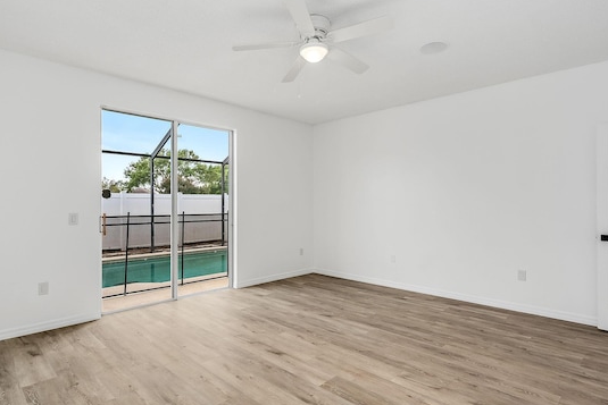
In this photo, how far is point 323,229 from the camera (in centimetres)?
619

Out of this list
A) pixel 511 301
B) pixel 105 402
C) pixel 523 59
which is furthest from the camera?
pixel 511 301

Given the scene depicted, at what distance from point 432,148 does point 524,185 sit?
1257mm

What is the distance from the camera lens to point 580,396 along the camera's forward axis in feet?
7.43

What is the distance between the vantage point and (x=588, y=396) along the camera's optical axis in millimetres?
2264

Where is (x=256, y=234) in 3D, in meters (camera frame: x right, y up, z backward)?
(-0.76, -0.51, -5.42)

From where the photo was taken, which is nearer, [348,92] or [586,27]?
[586,27]

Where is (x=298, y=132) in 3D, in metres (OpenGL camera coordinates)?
(-0.10, 1.28, -6.12)

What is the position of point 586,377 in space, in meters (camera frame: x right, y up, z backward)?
(2.09, -1.29, -2.51)

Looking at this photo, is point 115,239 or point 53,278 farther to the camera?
point 115,239

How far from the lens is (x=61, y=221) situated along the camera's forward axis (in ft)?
11.8

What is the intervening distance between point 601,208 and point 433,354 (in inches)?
92.7

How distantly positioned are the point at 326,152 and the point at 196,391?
4558mm

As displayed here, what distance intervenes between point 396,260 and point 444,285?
78 centimetres

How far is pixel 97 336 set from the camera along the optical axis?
3.32m

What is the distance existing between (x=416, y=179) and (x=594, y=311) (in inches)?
97.4

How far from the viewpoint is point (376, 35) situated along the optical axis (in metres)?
2.96

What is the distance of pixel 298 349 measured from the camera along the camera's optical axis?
3.00 metres

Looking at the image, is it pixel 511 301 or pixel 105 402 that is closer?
pixel 105 402

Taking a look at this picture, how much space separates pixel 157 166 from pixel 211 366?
2.78 metres

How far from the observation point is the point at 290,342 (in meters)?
3.17

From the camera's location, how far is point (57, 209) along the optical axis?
357 cm

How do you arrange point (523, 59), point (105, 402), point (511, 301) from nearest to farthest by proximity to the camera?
1. point (105, 402)
2. point (523, 59)
3. point (511, 301)
